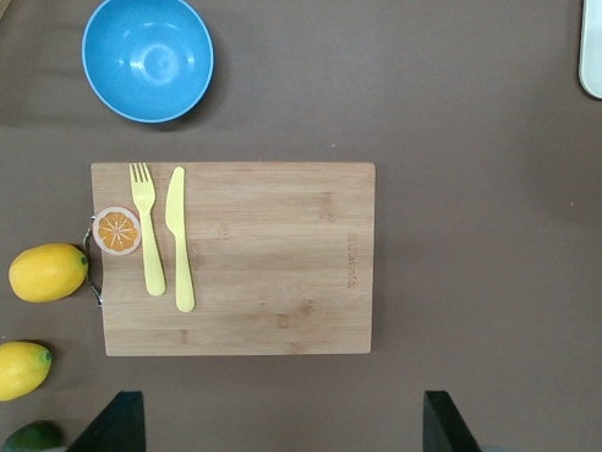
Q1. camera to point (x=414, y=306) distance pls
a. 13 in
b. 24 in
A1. b. 24 in

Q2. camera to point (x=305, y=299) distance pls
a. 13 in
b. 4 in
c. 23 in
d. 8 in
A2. c. 23 in

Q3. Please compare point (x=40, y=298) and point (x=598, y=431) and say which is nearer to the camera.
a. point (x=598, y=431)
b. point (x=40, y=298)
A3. b. point (x=40, y=298)

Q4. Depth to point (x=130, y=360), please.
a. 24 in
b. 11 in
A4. a. 24 in

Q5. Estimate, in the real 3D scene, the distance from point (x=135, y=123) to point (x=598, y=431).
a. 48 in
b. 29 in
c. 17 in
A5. b. 29 in

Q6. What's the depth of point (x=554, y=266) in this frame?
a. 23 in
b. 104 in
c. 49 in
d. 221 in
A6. a. 23 in

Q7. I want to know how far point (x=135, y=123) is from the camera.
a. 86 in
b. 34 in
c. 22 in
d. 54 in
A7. c. 22 in

